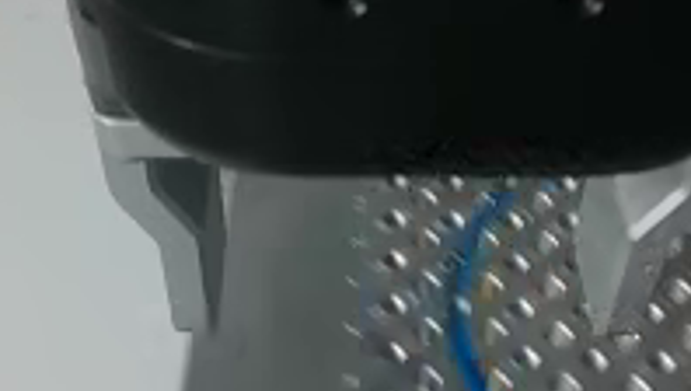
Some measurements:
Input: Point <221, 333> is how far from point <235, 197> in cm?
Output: approx. 6 centimetres
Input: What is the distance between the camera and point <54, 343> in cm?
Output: approx. 33 centimetres
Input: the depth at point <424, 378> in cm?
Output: approx. 31 centimetres
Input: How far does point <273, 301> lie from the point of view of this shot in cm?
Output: approx. 33 centimetres
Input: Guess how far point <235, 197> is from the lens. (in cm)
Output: approx. 37 centimetres
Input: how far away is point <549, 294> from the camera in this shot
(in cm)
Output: approx. 34 centimetres
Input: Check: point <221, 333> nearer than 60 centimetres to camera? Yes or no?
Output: yes
